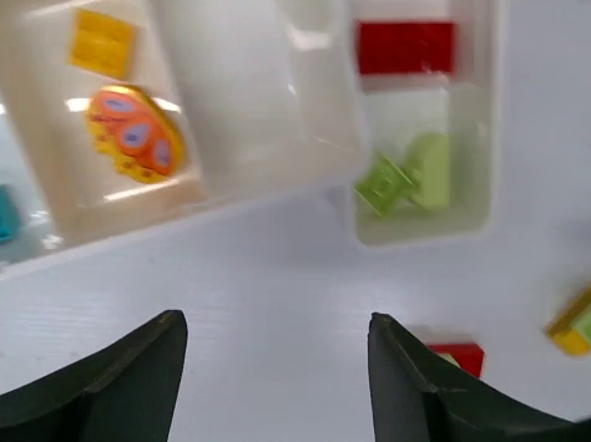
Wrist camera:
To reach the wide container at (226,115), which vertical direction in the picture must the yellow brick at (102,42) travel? Down
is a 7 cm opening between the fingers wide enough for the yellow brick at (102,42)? Yep
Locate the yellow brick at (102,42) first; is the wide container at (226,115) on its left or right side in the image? Right
